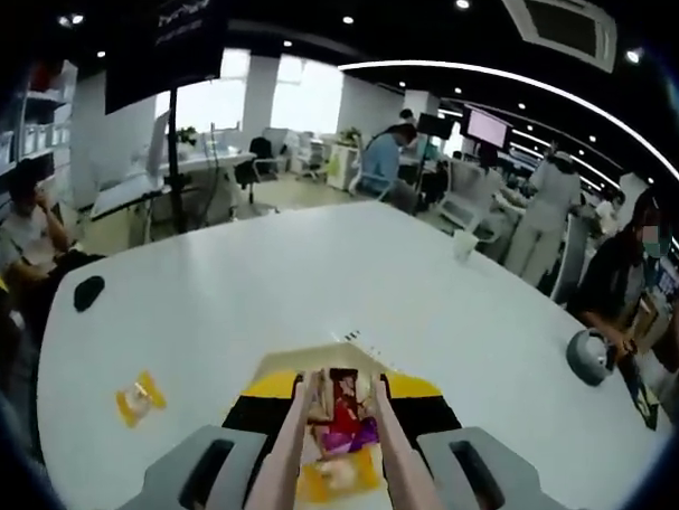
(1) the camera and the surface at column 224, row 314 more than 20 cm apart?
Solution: yes
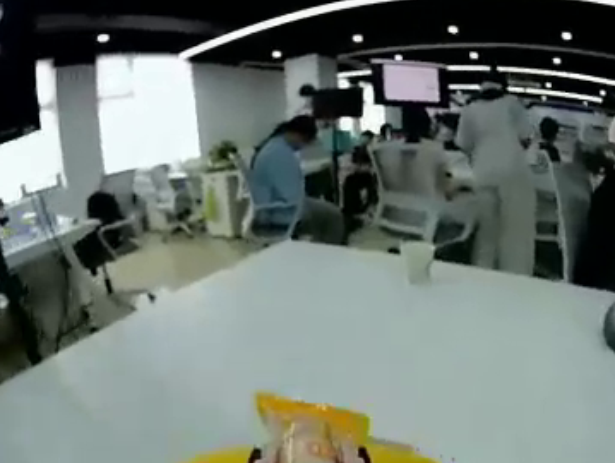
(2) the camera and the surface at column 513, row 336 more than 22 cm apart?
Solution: yes
